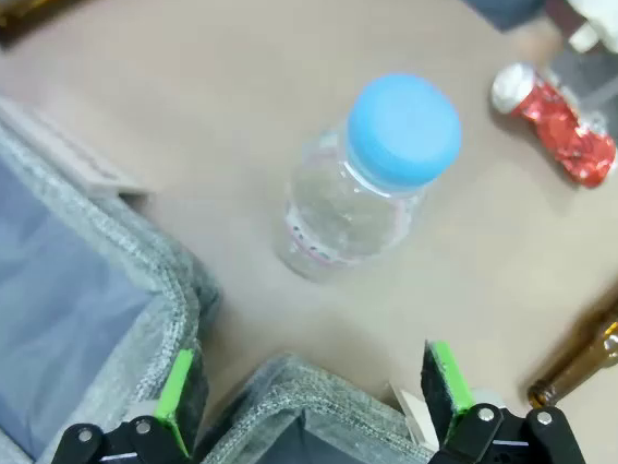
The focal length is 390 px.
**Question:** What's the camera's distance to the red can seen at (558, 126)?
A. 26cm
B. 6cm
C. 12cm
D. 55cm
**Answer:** A.

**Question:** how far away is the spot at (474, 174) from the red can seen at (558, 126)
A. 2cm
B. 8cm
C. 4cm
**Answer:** B.

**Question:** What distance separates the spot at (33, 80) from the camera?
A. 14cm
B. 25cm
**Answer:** B.

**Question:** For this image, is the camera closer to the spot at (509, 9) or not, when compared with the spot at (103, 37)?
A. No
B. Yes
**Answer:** A.

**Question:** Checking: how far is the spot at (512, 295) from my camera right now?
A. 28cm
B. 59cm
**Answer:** A.

